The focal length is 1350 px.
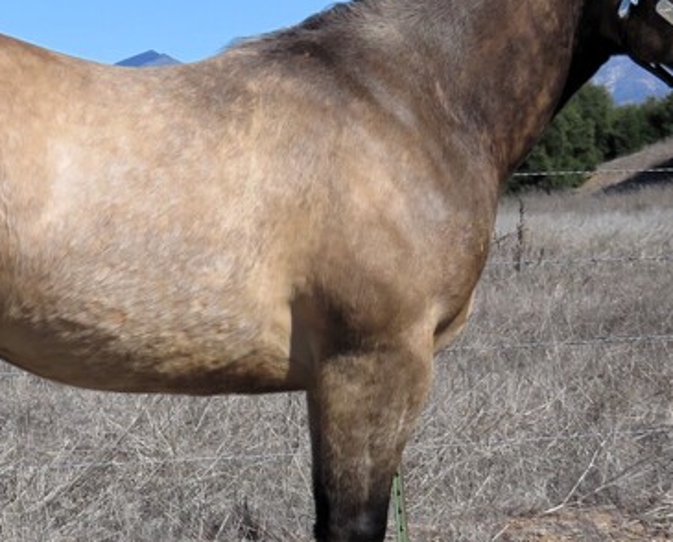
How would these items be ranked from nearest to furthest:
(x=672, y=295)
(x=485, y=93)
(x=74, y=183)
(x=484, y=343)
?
(x=74, y=183) < (x=485, y=93) < (x=484, y=343) < (x=672, y=295)

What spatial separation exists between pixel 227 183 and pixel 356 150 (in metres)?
0.41

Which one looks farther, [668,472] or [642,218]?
[642,218]

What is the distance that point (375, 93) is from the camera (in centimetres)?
410

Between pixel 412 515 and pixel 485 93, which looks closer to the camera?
pixel 485 93

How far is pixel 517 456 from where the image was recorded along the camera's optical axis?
7.13m

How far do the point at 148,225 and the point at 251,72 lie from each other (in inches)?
26.2

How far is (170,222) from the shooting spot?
12.2 feet

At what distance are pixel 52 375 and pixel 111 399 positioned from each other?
3422 mm

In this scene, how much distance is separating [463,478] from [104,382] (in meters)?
3.31

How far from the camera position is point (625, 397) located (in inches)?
315

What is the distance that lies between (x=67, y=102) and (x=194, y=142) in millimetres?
373

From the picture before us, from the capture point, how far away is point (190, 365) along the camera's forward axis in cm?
389

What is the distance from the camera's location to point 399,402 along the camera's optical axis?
3.96 metres

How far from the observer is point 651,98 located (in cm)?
3647

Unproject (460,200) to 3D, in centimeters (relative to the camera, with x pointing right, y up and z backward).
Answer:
(36, 21, -408)

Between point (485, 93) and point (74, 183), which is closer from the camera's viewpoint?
point (74, 183)

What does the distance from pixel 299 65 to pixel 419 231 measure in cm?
65

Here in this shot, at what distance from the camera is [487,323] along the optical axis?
9.60 metres

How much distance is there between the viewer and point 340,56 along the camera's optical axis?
13.7ft

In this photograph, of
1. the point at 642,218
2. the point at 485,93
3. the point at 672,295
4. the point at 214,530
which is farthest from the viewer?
the point at 642,218

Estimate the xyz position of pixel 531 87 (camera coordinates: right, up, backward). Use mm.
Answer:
(606, 571, -4312)

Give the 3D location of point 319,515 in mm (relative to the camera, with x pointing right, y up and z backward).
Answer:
(-50, -746, -4118)
